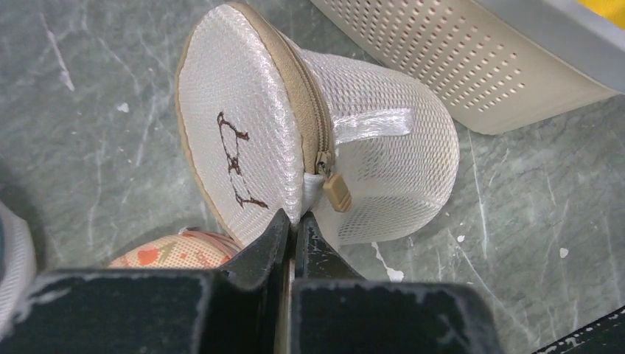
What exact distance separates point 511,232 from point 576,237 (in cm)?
6.8

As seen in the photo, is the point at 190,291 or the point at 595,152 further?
the point at 595,152

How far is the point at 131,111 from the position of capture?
35.9cm

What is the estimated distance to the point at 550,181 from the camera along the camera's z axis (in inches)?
13.27

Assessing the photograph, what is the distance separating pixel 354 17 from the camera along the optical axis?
308mm

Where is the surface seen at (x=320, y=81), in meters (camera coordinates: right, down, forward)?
(0.004, -0.043, 0.139)

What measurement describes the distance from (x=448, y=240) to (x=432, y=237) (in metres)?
0.02

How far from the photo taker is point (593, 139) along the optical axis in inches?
13.37

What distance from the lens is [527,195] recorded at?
0.34 m

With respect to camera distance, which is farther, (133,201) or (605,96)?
(133,201)

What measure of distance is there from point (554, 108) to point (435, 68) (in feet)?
0.31

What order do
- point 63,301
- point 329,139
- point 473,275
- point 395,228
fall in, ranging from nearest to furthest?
point 63,301 → point 329,139 → point 395,228 → point 473,275

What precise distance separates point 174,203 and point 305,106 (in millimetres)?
278

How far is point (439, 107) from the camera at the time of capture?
0.725 feet

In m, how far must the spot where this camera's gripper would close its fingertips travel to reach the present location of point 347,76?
0.07

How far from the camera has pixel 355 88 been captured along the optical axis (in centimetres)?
15.6

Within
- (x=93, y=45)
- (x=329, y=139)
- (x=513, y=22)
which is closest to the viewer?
(x=329, y=139)

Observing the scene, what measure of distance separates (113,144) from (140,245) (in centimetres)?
11.9

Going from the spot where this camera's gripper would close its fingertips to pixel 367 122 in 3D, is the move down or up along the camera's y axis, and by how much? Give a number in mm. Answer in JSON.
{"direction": "up", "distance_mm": 44}

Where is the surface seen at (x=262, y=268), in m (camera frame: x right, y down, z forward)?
(-0.012, 0.023, 0.081)

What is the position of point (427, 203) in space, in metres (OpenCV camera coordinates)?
(0.087, 0.019, 0.239)

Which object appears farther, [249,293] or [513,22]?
[513,22]

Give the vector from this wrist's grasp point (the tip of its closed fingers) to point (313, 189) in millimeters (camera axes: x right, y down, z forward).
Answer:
(7, -14, -26)

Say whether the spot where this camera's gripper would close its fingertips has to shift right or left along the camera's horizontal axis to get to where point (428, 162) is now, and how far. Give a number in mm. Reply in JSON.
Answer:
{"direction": "right", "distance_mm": 86}

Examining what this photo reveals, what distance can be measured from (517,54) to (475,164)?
159 millimetres

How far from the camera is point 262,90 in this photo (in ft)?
0.41

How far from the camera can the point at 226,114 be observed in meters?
0.15
